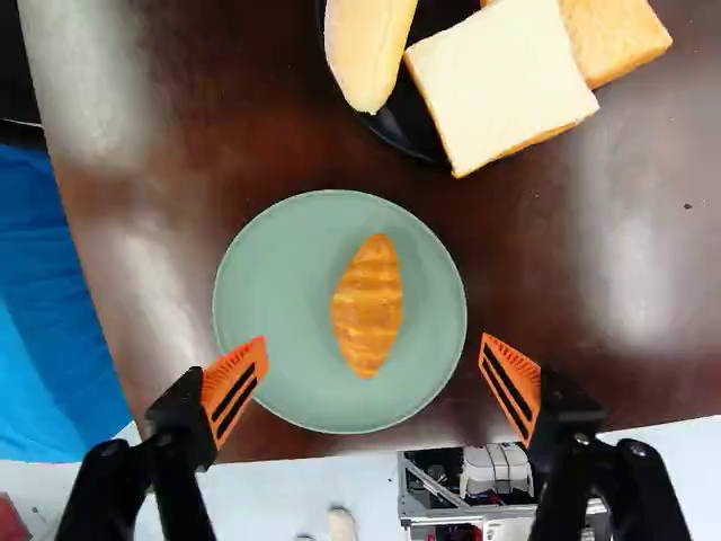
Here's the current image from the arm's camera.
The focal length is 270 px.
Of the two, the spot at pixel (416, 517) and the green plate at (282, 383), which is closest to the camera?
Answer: The green plate at (282, 383).
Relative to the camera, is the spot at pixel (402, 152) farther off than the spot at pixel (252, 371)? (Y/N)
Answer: Y.
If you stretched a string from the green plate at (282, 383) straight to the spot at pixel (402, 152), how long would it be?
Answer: About 11 in.
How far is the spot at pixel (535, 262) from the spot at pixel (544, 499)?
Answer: About 9 in.
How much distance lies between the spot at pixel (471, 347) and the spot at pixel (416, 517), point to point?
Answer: About 21 in.
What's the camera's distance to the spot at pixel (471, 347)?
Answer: About 11 in.
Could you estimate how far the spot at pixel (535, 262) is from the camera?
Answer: About 10 in.
